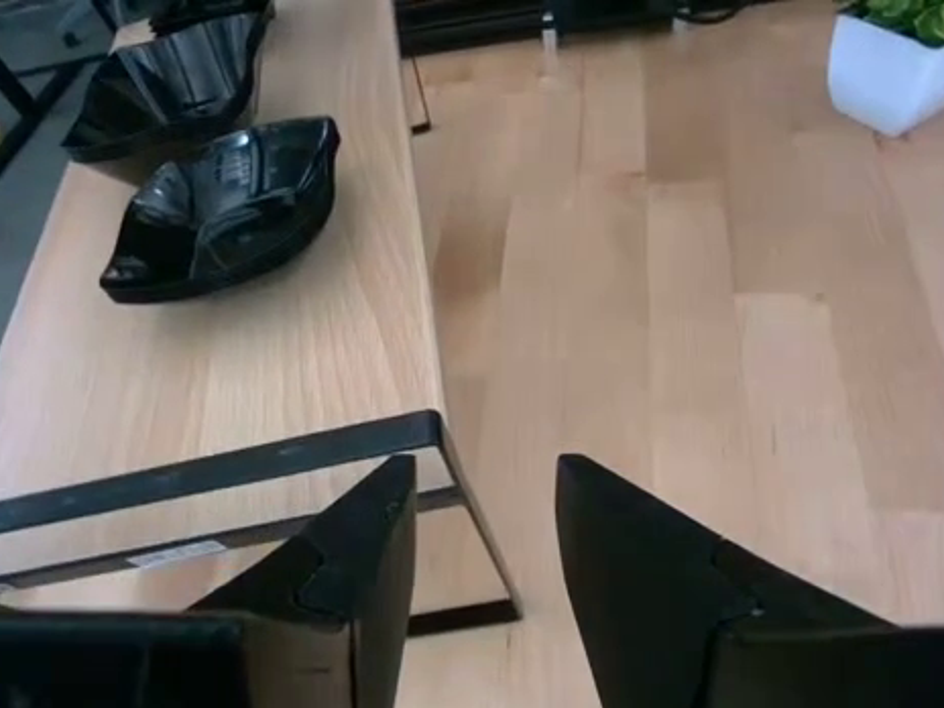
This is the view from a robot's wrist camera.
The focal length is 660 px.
The length of the glossy black mini shaped plate at 230,210 is what? 0.095 metres
